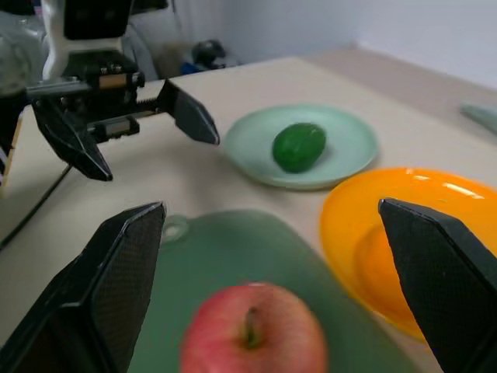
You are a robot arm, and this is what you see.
Operator: Can you work out the 3D position of the apple relative to the camera? Please use x right, y forward, z up and give the numbers in cm.
Robot: (0.5, 15.9, -7.4)
